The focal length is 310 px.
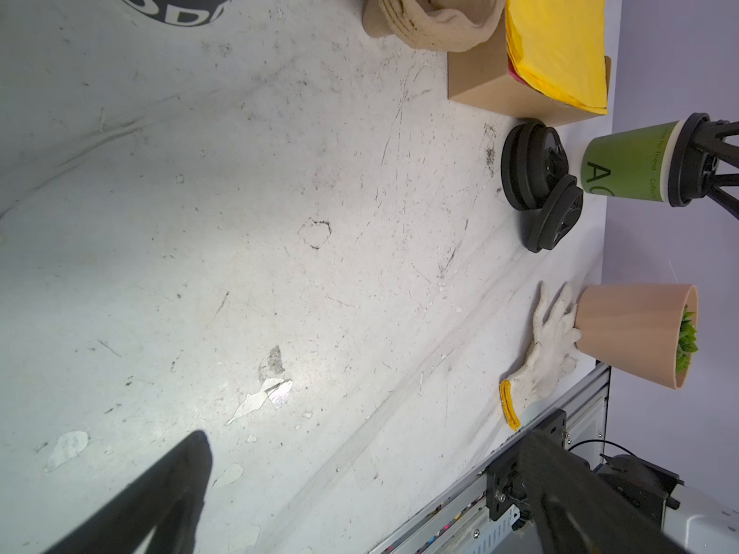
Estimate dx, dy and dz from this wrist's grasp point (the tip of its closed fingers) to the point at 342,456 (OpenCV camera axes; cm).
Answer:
(-2.1, 8.4, 15.5)

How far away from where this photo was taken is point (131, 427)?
0.544 ft

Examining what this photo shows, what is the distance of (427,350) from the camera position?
29.6cm

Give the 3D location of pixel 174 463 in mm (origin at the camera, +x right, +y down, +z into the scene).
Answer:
(-49, 44, 80)

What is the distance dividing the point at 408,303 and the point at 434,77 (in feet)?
0.60

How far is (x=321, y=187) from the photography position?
21.5 centimetres

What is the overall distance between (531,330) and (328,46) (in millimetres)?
383

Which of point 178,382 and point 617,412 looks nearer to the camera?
point 178,382

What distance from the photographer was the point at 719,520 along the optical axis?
30.1 centimetres

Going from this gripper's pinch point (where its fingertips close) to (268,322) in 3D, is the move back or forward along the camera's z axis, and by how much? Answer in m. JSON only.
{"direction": "forward", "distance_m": 0.108}

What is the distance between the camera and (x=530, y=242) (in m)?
0.36

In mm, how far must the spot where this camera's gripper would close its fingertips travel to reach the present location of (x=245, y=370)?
129

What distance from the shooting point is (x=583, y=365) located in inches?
21.06

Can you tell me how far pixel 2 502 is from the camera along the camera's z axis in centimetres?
14.1

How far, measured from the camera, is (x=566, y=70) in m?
0.29

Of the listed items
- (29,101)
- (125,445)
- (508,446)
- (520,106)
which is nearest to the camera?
(29,101)

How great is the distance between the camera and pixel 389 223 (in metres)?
0.25

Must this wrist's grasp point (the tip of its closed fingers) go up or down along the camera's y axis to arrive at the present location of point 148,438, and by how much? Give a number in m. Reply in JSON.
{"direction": "down", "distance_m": 0.032}

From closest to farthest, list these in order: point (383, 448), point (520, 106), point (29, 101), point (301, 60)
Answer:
point (29, 101), point (301, 60), point (383, 448), point (520, 106)

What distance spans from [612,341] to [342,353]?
42.1 cm

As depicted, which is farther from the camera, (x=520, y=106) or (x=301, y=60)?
(x=520, y=106)

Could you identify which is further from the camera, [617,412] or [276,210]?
[617,412]

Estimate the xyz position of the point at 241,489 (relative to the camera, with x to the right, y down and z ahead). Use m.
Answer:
(-0.083, 0.129, 0.204)

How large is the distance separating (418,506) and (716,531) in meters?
0.27

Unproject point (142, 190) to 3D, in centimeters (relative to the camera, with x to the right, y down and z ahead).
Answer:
(-11.5, -4.1, 15.7)

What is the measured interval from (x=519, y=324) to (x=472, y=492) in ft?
0.64

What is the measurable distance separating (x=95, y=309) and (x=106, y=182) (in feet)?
0.19
